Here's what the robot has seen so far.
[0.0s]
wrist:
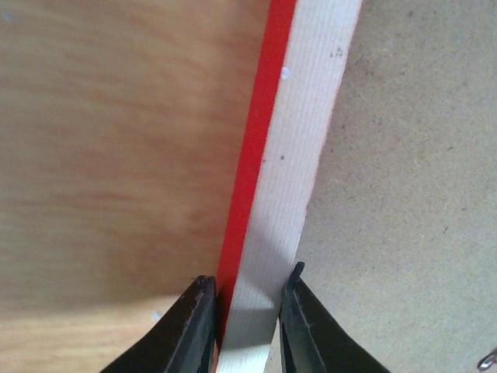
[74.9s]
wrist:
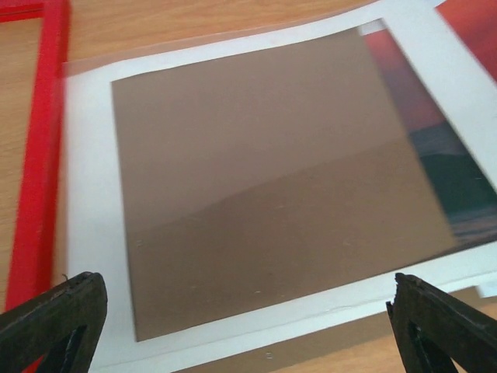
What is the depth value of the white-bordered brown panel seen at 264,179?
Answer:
About 27.1 cm
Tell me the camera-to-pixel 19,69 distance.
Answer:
About 33.6 cm
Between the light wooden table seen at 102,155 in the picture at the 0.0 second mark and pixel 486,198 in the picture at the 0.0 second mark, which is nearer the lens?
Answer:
The light wooden table seen at 102,155 in the picture at the 0.0 second mark
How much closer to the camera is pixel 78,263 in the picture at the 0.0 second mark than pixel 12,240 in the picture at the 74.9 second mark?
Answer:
16.7 cm
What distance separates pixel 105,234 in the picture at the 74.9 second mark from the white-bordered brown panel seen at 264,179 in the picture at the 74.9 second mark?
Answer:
About 14.3 cm
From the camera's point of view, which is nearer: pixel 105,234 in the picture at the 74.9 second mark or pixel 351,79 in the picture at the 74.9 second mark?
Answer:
Pixel 105,234 in the picture at the 74.9 second mark
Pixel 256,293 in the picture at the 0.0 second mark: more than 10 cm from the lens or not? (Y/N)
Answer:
N
